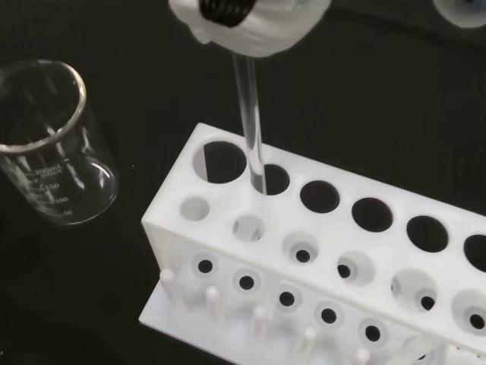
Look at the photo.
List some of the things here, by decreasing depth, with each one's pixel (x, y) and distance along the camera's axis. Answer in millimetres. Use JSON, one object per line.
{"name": "clear glass beaker", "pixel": [52, 149], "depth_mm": 271}
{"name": "white test tube rack", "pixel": [336, 266], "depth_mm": 230}

